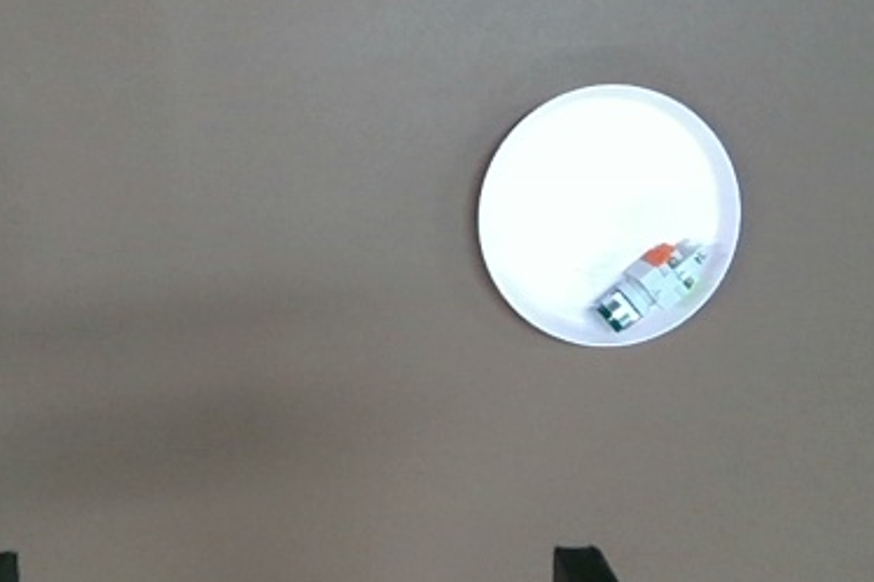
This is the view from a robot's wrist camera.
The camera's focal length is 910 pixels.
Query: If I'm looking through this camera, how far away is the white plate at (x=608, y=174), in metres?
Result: ~0.643 metres.
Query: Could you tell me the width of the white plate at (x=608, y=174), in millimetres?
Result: ~184 millimetres.
